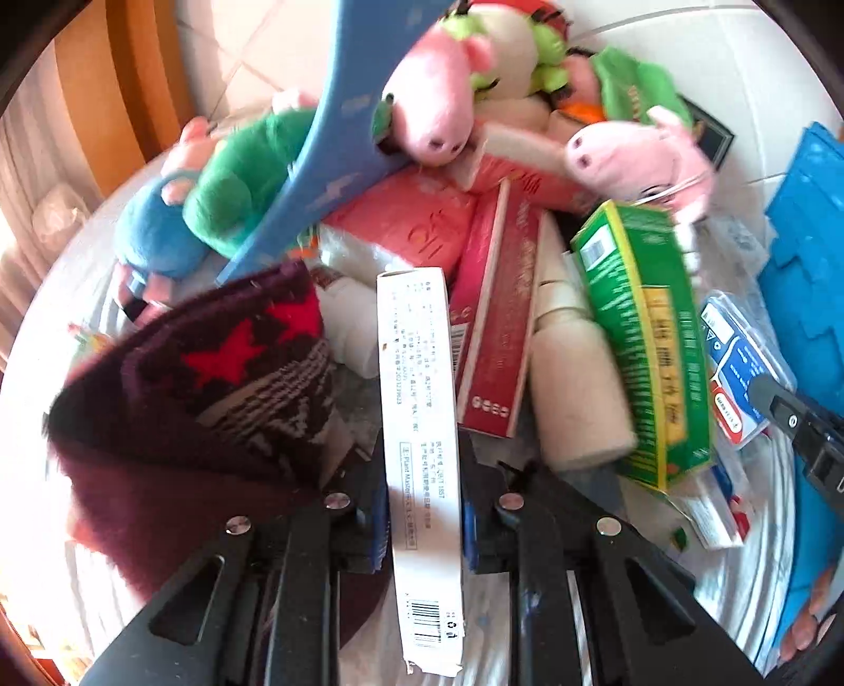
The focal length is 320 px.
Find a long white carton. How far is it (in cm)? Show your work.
Position in the image: (422, 422)
Edges: (386, 475), (459, 471)
Size in the image = sqrt((459 - 386)^2 + (475 - 471)^2) = 73 px
Physical size: about 2.1 cm
Distance from the camera = focal length * physical size / size in the image = 320 * 2.1 / 73 = 9.2 cm
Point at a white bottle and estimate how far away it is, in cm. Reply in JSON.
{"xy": [575, 391], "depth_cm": 14.5}
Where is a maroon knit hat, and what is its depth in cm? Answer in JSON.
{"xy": [201, 396], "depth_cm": 9.2}
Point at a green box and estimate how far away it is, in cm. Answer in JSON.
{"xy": [649, 343], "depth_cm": 13.6}
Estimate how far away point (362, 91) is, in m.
0.104
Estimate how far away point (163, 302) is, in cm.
20.7
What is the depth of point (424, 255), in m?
0.175
